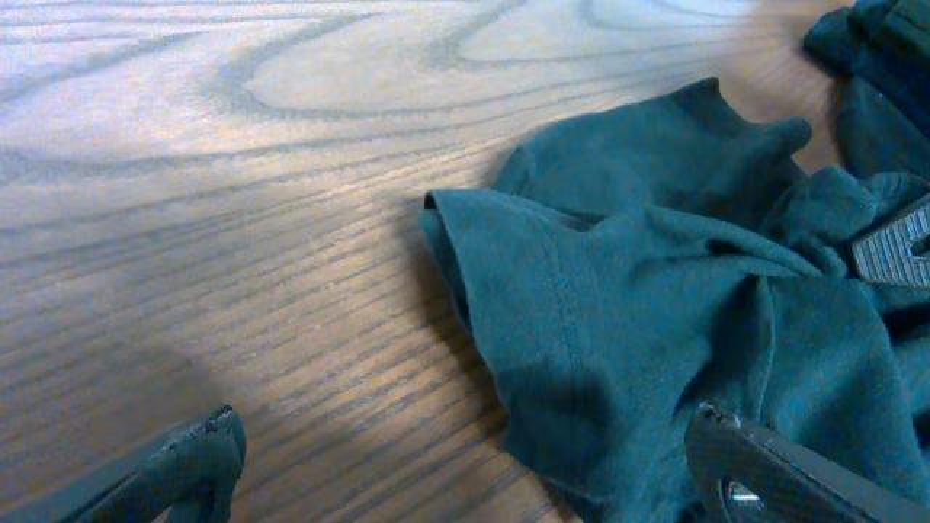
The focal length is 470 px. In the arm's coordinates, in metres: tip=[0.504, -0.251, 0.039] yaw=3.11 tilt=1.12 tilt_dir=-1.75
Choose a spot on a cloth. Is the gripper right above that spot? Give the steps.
Cloth: pixel (660, 295)
Going straight down, the gripper lands at: (417, 477)
Offset right in the picture ≈ 0.070 m
Offset up in the picture ≈ 0.053 m
Picture right, in the arm's axes = (cos(yaw), sin(yaw)) = (cos(3.11), sin(3.11)) = (-1.000, 0.032)
Picture up, in the arm's axes = (-sin(yaw), cos(yaw)) = (-0.032, -1.000)
Move = offset right × picture right + offset up × picture up = 0.070 × (-1.000, 0.032) + 0.053 × (-0.032, -1.000) = (-0.072, -0.051) m
Target = tip + move = (0.504, -0.251) + (-0.072, -0.051) = (0.432, -0.302) m
Length of the move = √((-0.072)² + (-0.051)²) = 0.088 m
Lined up (within 0.02 m)? 0.088 ≥ 0.02, so no
